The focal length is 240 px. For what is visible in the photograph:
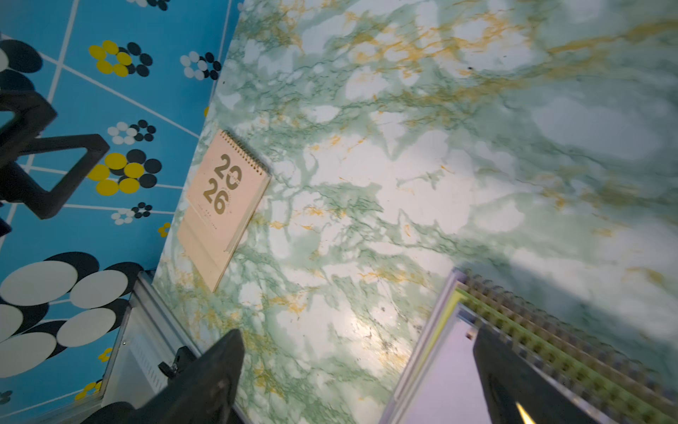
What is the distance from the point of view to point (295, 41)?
365mm

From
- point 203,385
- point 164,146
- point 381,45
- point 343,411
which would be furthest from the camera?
point 164,146

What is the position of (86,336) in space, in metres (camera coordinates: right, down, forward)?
(-0.534, 0.240, 0.476)

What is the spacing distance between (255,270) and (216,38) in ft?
1.385

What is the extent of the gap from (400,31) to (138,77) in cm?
43.2

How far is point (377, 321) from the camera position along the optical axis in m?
0.261

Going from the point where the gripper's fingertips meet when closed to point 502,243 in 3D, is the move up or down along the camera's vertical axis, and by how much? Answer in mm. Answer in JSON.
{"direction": "up", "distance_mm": 20}

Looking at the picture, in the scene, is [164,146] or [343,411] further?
[164,146]

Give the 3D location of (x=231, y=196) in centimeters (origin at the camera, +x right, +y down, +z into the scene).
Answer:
(-19.1, -1.7, 37.6)

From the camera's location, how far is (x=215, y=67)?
47.4cm

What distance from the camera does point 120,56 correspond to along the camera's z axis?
1.229 ft

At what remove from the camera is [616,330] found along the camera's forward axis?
18.0cm

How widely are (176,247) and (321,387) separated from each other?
36.9 cm

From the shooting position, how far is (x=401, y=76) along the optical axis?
28.1cm

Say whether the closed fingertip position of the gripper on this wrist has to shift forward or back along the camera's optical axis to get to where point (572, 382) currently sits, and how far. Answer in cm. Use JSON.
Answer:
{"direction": "forward", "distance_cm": 5.6}

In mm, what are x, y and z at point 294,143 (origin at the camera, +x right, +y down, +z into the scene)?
(-82, -87, 343)

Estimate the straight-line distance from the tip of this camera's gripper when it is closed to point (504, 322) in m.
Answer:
0.146

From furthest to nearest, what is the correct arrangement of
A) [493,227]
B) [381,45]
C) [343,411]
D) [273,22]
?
[273,22]
[381,45]
[343,411]
[493,227]

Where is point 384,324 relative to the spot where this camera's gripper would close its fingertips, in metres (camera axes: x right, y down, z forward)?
(0.034, 0.067, 0.162)

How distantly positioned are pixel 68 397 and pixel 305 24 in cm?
81.9

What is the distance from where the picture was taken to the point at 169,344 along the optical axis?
1.404 feet

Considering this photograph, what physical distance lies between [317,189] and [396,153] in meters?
0.112

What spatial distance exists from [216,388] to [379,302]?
20.4 cm

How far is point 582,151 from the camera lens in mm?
201

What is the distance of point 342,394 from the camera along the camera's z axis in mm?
270

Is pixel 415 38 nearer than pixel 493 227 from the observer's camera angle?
No
